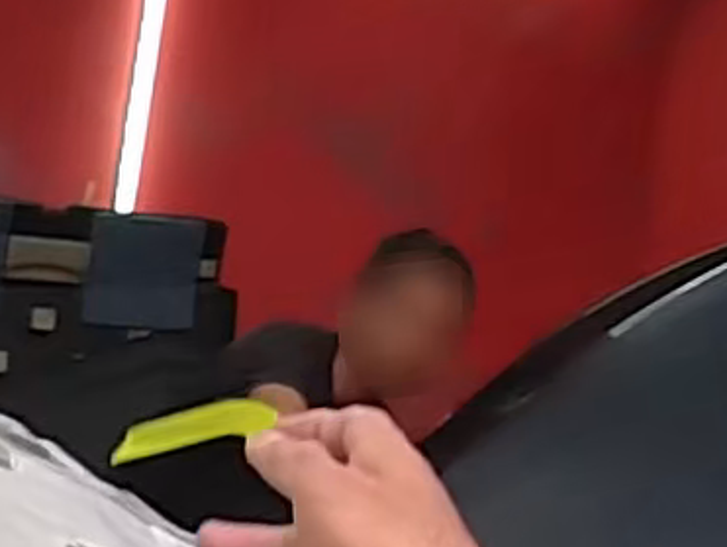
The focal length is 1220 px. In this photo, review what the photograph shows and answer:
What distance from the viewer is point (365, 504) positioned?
0.427 meters

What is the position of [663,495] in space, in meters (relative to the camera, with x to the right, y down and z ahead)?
(0.386, 0.285, 1.555)

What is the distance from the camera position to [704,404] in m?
1.565

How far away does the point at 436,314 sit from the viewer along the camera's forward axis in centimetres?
190.9

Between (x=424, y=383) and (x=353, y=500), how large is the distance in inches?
58.30

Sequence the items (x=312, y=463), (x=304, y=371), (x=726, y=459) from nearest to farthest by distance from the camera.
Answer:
1. (x=312, y=463)
2. (x=726, y=459)
3. (x=304, y=371)

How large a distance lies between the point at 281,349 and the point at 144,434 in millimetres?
1351

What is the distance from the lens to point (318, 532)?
429mm

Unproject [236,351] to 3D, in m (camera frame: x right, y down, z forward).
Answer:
(-0.204, 0.126, 1.958)

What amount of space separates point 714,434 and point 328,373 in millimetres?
661

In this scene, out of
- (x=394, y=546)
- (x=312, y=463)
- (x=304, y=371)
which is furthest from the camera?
(x=304, y=371)

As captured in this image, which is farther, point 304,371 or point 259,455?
point 304,371

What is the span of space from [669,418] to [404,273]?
52.8cm

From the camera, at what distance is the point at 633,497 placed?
62.49 inches

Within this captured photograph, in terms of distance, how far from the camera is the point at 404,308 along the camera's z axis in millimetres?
1928

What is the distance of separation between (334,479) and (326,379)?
150.3 cm

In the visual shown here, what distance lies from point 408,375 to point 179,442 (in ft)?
4.448

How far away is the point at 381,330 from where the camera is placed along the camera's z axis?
1934 mm

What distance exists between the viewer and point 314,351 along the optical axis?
1905 mm

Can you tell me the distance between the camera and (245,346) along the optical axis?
1.952 m

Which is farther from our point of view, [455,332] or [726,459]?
[455,332]

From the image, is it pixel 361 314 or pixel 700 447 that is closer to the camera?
pixel 700 447

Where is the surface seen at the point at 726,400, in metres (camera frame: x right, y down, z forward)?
(0.463, 0.163, 1.542)
